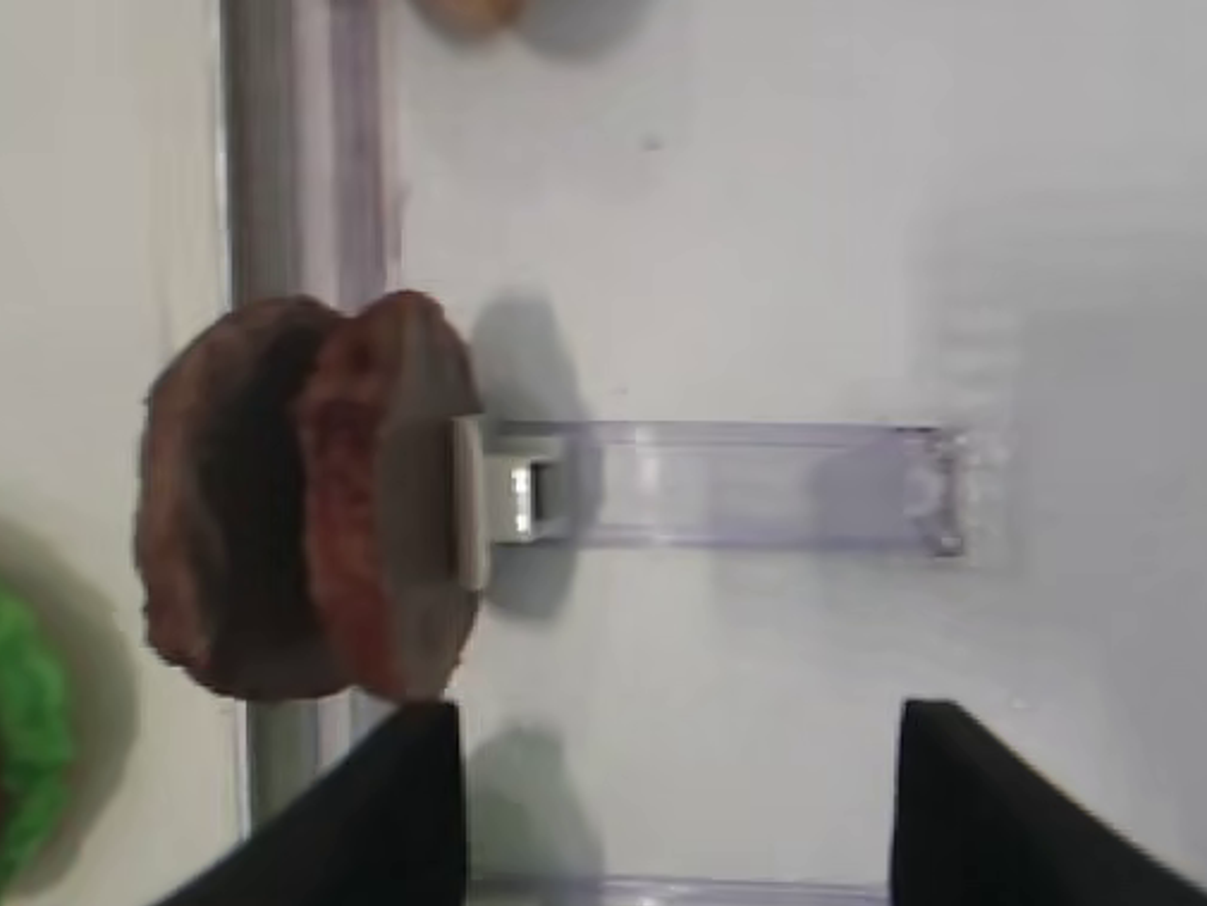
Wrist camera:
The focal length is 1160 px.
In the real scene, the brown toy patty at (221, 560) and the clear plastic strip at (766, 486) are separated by 13.7 cm, point to point.
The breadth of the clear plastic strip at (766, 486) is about 3.2 cm.
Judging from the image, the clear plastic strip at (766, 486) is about 10.5 cm long.
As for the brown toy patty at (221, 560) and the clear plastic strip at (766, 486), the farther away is the clear plastic strip.
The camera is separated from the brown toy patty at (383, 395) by 22.4 cm.
